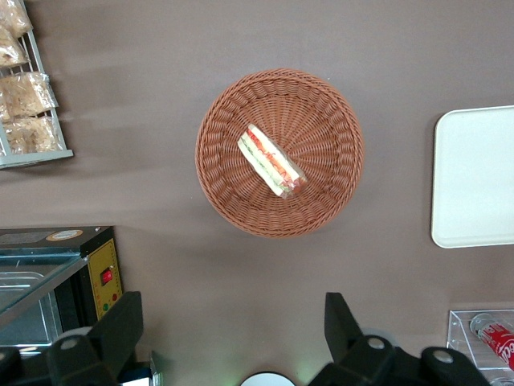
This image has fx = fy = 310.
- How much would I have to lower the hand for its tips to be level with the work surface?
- I'd estimate 45.6 cm.
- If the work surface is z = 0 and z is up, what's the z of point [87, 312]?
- Its height is 12.7 cm.
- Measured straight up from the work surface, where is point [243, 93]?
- It's 4.2 cm up.
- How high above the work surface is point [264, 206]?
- It's 1.7 cm up.
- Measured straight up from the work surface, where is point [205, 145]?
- Its height is 5.0 cm.
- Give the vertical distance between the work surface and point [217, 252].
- It's 0.0 cm up.
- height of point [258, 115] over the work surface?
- It's 1.6 cm up.
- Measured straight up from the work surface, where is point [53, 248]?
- Its height is 12.6 cm.
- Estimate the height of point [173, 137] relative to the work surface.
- Its height is 0.0 cm.
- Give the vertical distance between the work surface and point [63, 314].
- Its height is 13.0 cm.
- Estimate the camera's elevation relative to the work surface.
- It's 60.3 cm up.
